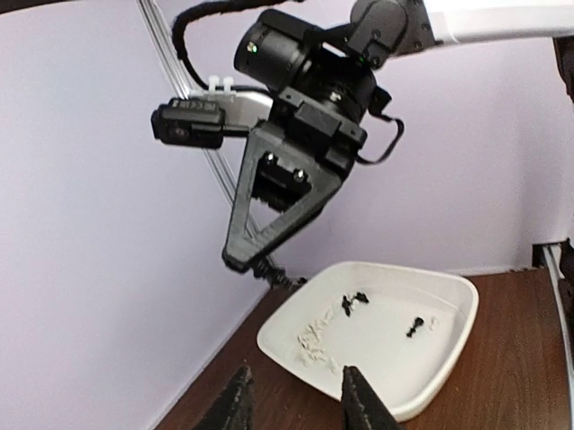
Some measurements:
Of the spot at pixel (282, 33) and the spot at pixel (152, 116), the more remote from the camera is the spot at pixel (282, 33).
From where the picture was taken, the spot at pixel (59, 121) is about 466 millimetres away.
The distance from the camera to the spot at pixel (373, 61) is 204 millimetres.
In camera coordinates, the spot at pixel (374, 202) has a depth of 645 millimetres.
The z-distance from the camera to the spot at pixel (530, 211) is 473 millimetres.
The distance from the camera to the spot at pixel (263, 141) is 176 millimetres.
